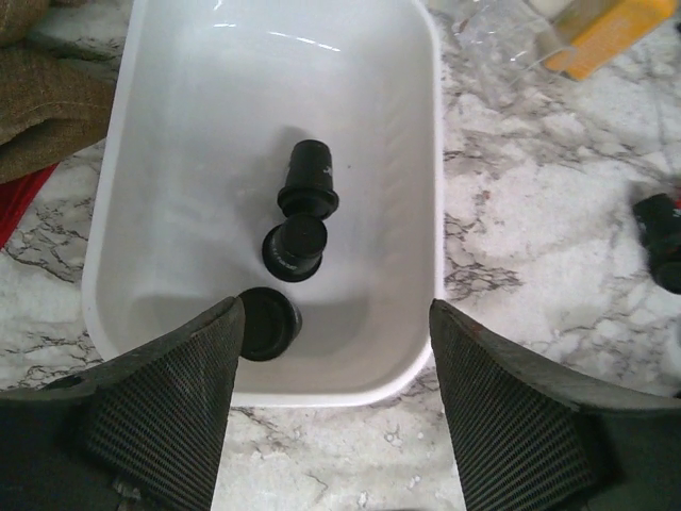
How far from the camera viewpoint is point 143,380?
0.256ft

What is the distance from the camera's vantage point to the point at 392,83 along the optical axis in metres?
0.28

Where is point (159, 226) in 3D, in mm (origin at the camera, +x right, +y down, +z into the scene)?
(-104, -18, 238)

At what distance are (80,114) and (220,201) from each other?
0.273 ft

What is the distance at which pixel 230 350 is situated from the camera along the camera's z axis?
132 mm

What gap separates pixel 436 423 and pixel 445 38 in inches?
11.35

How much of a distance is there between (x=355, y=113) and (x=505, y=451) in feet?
0.81

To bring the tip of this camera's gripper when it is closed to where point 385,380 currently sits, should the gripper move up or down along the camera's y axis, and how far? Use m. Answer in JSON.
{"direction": "down", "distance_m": 0.040}

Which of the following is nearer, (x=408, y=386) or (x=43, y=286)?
(x=43, y=286)

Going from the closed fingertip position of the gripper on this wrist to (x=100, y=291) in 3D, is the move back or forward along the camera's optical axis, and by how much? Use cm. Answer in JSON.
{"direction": "forward", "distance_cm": 1.9}

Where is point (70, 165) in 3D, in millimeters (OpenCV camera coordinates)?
(-152, -52, 233)

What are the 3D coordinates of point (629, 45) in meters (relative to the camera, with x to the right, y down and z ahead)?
(0.221, -0.162, 0.316)

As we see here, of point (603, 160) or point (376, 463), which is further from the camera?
point (603, 160)

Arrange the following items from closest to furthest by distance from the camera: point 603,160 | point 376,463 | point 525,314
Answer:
point 376,463 < point 525,314 < point 603,160

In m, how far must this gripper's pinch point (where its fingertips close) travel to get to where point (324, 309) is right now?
0.11

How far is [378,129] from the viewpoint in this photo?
28.5 centimetres

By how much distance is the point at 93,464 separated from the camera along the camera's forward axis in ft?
0.20

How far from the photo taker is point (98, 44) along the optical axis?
9.88 inches

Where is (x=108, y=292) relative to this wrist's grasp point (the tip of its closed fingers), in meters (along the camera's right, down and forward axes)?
(-0.092, -0.003, 0.025)

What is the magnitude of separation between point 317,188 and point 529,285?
17.9 centimetres

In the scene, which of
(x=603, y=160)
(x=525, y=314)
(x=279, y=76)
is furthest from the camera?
(x=603, y=160)

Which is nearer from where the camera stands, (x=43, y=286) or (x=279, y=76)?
(x=43, y=286)

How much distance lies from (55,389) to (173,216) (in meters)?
0.18

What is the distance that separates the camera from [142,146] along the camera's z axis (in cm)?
21.2

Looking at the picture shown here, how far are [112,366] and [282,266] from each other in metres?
0.15

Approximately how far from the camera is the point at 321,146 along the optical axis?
252 millimetres

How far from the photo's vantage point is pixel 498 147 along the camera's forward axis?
32.3 centimetres
